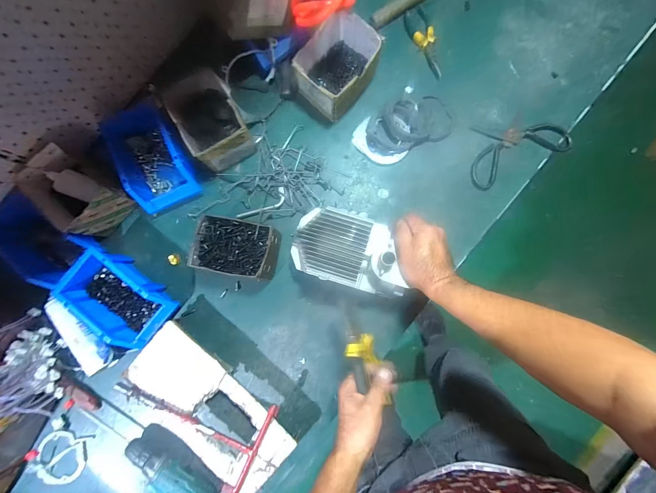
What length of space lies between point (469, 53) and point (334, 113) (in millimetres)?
323

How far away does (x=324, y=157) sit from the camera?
628mm

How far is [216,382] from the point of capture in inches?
21.59

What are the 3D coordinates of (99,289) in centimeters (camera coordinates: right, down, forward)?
(-46.2, 8.8, 60.0)

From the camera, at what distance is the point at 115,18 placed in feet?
1.706

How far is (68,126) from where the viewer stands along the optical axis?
0.565 m

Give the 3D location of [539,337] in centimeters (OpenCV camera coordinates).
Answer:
(21.5, 9.3, 30.2)

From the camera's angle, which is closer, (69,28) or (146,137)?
(69,28)

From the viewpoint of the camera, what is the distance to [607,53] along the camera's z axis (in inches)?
24.35

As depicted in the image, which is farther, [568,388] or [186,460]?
[186,460]

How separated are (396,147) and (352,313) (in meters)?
0.352

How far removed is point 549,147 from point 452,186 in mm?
214

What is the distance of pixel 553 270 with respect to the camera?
1.317 m

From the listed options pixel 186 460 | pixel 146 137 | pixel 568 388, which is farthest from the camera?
pixel 146 137

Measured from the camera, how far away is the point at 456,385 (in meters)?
0.691

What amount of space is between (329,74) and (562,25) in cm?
51.0

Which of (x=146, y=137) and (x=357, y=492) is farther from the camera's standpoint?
(x=146, y=137)

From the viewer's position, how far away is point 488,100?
2.069ft

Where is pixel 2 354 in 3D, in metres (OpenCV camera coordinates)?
(-0.615, 0.203, 0.561)

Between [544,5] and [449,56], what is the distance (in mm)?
234

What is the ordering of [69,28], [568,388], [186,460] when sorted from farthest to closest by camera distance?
[186,460] → [69,28] → [568,388]

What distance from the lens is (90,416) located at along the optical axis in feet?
1.973

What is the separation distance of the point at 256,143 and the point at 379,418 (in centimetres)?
54.9
